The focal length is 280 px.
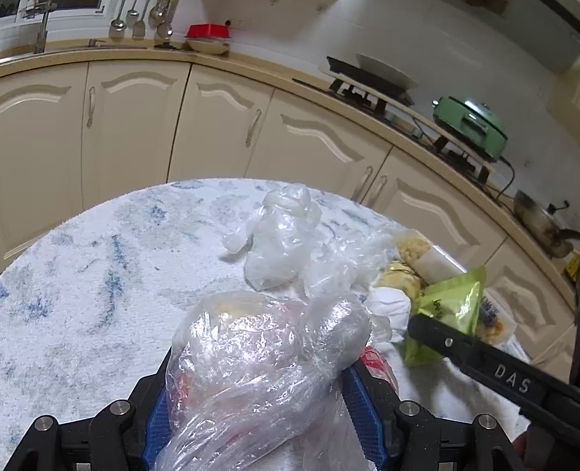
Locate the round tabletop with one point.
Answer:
(47, 306)

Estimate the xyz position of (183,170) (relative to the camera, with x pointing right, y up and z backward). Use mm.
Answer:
(-349, 223, -900)

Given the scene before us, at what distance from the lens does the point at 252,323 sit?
9.5 centimetres

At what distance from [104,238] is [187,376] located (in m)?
0.14

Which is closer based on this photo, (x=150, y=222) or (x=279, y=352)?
(x=279, y=352)

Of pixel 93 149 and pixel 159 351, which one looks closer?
pixel 159 351

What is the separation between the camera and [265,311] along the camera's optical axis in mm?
100

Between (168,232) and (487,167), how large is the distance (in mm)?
739

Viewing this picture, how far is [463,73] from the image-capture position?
87.2cm

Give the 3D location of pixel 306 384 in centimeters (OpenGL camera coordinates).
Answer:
(0.6, -4.9, -8.7)

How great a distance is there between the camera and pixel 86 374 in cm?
9.9

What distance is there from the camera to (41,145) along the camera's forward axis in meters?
0.48

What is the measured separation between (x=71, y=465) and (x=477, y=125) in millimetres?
853

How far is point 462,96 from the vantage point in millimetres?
912

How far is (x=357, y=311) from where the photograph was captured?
97 mm

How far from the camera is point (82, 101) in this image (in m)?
0.51

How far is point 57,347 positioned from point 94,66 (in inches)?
27.27

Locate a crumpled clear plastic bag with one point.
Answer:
(257, 370)
